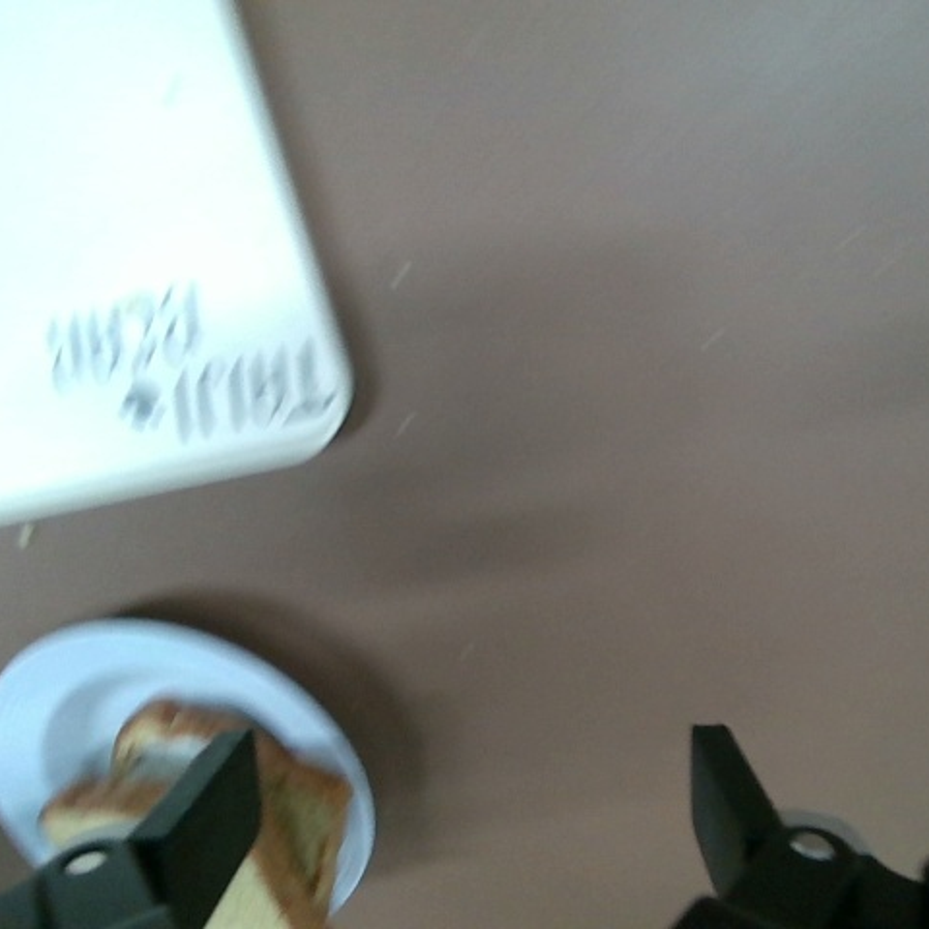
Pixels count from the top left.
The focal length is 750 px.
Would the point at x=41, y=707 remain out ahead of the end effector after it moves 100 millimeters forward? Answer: yes
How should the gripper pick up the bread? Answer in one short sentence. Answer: Grip a slice gently by its crust so the soft bread isn't crushed.
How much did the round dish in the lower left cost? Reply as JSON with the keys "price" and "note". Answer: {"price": null, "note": "The photo doesn't show what the dish cost, so I can't tell."}
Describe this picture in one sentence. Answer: A gripper's two black fingers reach over a brown surface, with a pale round dish of bread at the lower left and a white object with dark printed lettering at the upper left.
